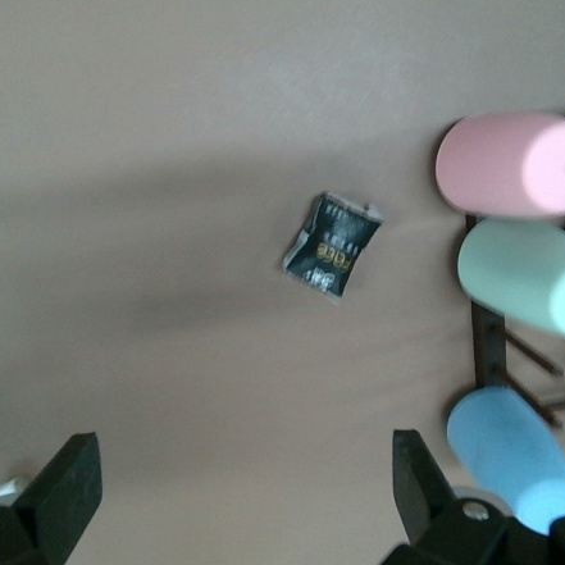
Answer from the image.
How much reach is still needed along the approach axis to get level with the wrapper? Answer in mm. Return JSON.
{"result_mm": 239}
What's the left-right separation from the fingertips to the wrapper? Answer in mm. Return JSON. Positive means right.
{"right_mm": 54}
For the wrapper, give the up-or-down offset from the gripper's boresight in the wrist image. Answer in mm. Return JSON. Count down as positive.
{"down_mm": -44}
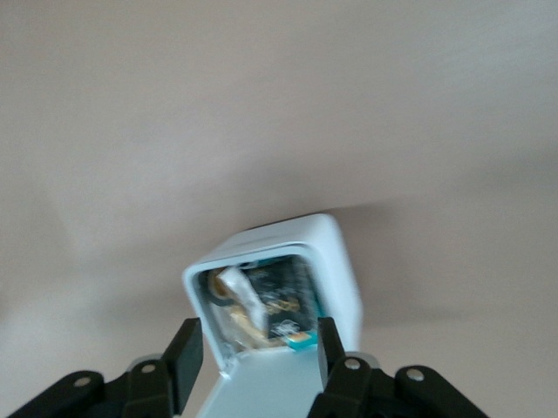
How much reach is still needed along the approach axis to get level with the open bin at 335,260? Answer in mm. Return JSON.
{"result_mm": 182}
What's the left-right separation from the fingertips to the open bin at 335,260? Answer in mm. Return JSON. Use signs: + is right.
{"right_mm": 68}
